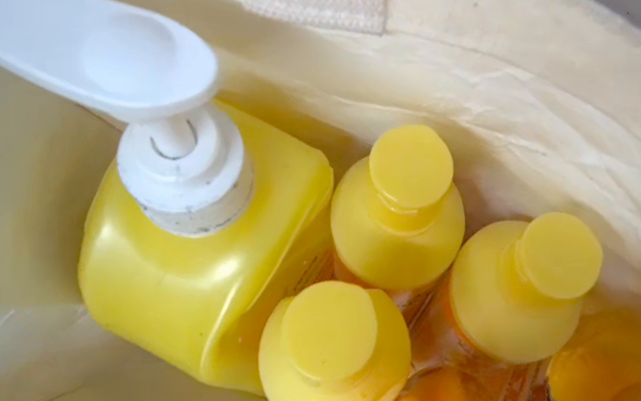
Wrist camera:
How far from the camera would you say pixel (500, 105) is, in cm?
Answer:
Approx. 16.3 centimeters
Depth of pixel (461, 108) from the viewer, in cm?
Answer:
Approx. 17.4 centimeters
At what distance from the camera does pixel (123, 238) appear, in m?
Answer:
Approx. 0.188 meters
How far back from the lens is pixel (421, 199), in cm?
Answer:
Approx. 16.2 centimeters
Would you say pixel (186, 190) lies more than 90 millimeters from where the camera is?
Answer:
Yes
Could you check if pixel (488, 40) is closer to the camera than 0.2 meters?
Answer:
Yes
